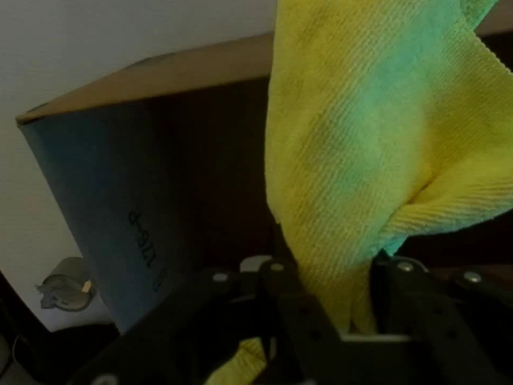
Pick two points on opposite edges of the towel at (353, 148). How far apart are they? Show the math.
Physical size ≈ 10.6 cm
Edge pixels: (268, 204), (495, 56)
Size in pixels = √((495 − 268)² + (204 − 56)²) = 271 px
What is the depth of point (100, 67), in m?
0.540
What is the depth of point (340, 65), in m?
0.134
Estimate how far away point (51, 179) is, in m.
0.308
